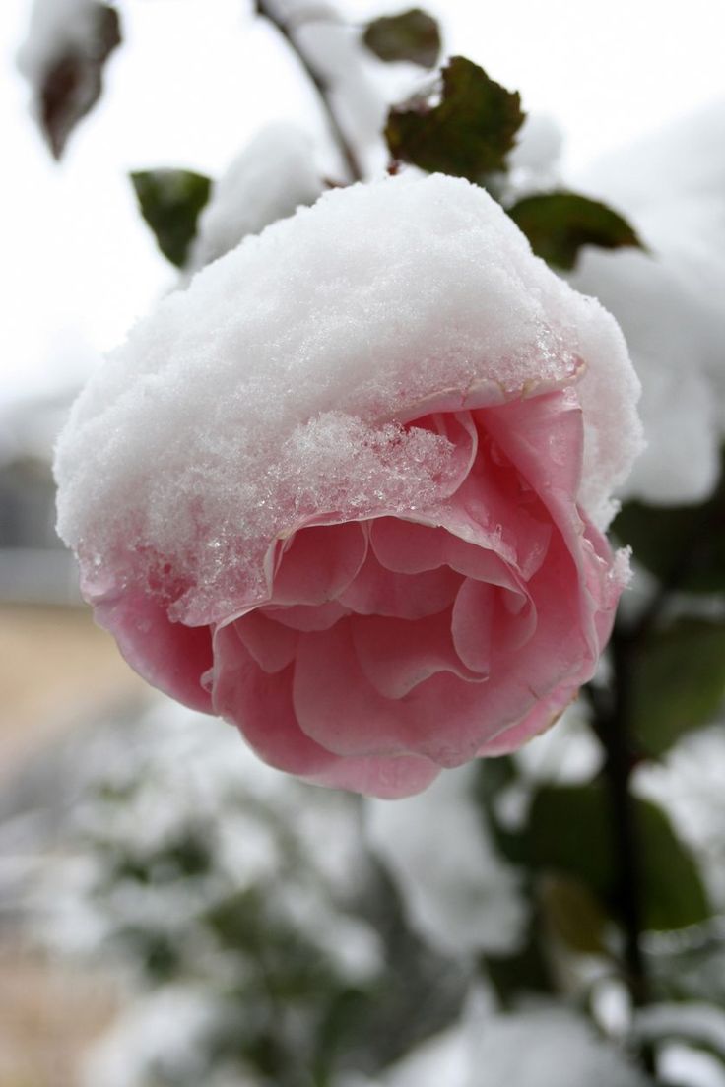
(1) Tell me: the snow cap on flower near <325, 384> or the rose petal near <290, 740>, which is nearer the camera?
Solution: the snow cap on flower
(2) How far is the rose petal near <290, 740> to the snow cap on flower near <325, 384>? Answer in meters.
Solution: 0.055m
